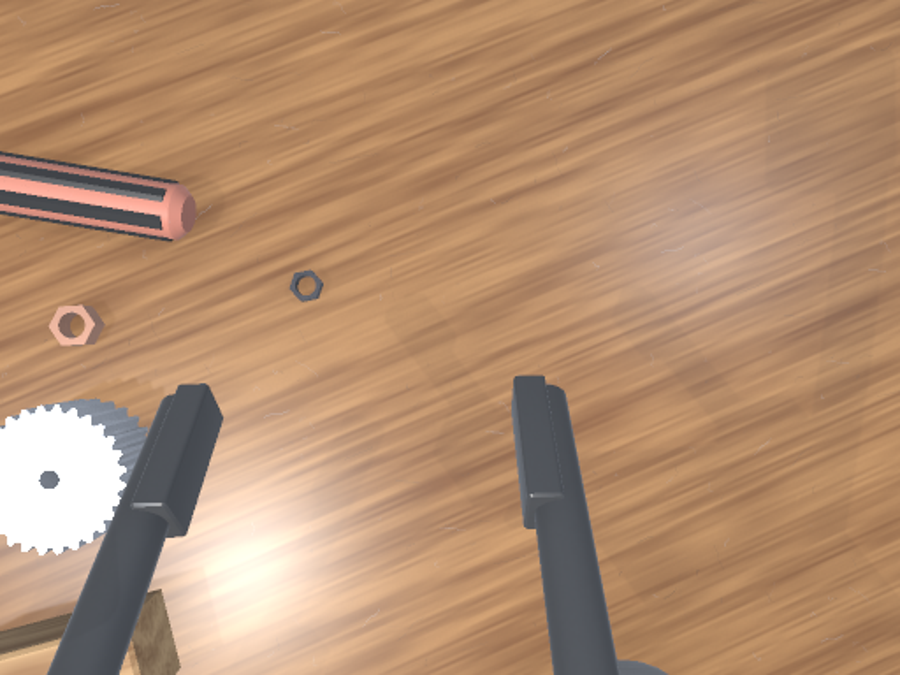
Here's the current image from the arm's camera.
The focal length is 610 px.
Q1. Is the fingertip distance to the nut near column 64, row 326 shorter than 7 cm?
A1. No.

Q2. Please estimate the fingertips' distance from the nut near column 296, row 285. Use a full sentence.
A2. The nut near column 296, row 285 is located 8.7 cm from the end effector's fingertips.

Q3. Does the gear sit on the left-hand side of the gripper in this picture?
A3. Yes.

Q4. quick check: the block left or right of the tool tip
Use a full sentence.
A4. The lateral correction needed for the block is to the left.

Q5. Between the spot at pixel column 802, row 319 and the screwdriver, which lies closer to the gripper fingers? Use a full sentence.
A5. Of the two candidates, the spot at pixel column 802, row 319 and the screwdriver, the one nearest the TCP is the screwdriver.

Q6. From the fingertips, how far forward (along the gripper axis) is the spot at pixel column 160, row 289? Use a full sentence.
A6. In the gripper's forward direction, the gap from the tips to the spot at pixel column 160, row 289 measures 7.5 cm.

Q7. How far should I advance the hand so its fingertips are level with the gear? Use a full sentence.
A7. Projected onto the approach axis, the distance from the fingertips to the gear comes to 2.0 cm.

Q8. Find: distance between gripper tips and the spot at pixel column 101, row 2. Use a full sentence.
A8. The gap from the gripper tips to the spot at pixel column 101, row 2 is around 17.9 cm.

